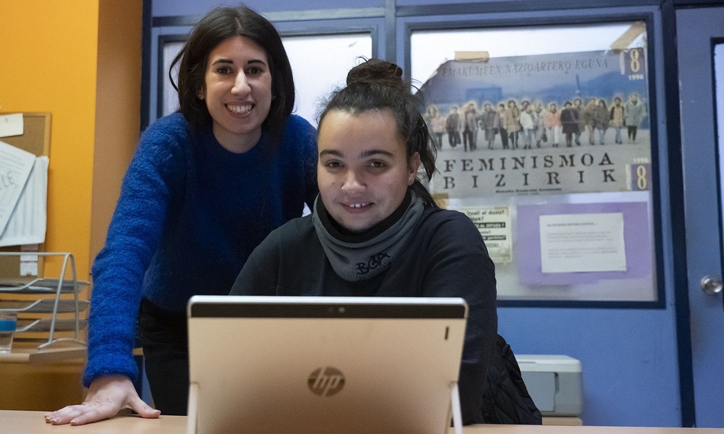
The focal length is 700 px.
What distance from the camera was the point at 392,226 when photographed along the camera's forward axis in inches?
46.1

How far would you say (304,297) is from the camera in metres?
0.64

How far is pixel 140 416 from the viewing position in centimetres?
103

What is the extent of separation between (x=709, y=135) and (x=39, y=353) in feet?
7.82

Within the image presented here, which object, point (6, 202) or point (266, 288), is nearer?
point (266, 288)

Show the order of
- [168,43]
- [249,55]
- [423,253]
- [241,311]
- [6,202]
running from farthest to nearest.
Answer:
[168,43] → [6,202] → [249,55] → [423,253] → [241,311]

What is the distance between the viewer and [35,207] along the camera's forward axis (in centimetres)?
247

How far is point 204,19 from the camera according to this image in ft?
4.78

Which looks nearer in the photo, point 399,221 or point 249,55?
point 399,221

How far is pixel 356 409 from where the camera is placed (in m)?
0.70

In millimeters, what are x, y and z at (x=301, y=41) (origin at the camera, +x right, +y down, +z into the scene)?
(-250, -725, 2875)

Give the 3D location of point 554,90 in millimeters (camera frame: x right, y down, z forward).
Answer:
(748, -495, 2719)

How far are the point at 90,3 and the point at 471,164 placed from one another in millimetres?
1538

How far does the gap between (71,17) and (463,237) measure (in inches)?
80.0

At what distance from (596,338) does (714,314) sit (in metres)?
0.44

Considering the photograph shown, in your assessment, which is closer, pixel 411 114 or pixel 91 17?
pixel 411 114

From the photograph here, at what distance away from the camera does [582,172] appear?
105 inches

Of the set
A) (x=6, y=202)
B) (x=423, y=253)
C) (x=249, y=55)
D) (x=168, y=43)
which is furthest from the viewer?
(x=168, y=43)

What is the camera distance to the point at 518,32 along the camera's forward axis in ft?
9.05

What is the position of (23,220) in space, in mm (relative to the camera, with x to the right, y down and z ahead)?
(-1195, 14, 2461)

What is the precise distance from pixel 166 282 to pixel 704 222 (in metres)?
2.02

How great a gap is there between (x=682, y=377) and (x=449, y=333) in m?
2.23

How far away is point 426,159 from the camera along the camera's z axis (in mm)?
1336
